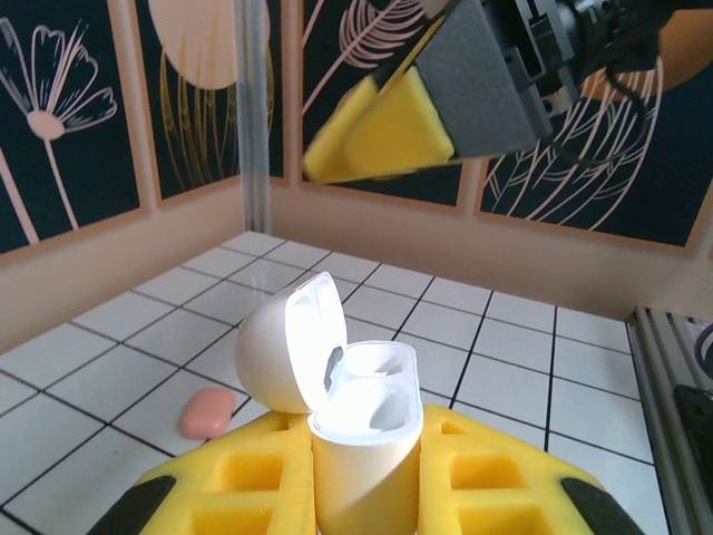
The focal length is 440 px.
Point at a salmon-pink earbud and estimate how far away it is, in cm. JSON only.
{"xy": [210, 411], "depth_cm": 43.2}
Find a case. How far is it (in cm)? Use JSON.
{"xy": [362, 390], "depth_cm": 8.7}
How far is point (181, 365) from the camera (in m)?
0.52
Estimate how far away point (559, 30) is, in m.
0.17
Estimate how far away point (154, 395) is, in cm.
47.3
